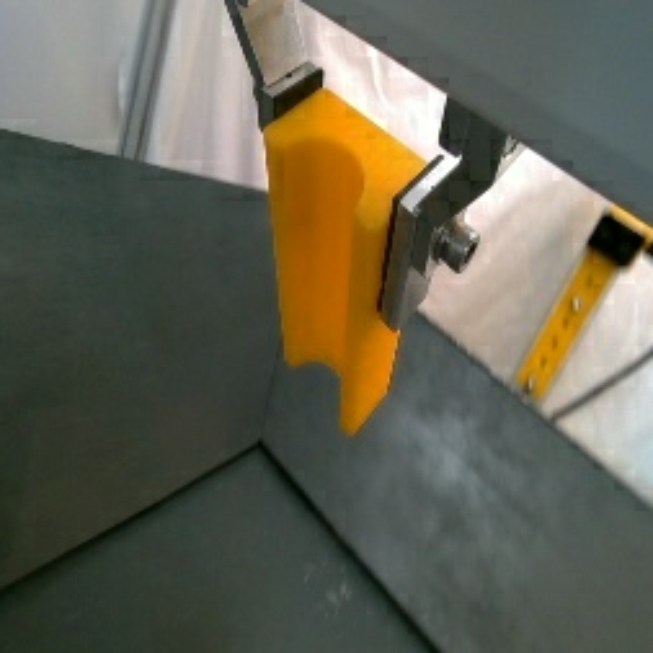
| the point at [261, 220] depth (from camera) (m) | 0.45 |
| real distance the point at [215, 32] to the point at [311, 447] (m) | 0.60 |
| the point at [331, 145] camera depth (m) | 0.13 |
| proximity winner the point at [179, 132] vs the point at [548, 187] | point at [548, 187] |
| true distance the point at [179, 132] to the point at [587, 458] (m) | 0.76 |
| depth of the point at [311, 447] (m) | 0.41 |
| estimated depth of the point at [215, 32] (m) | 0.71 |
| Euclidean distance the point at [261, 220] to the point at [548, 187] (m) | 0.33 |
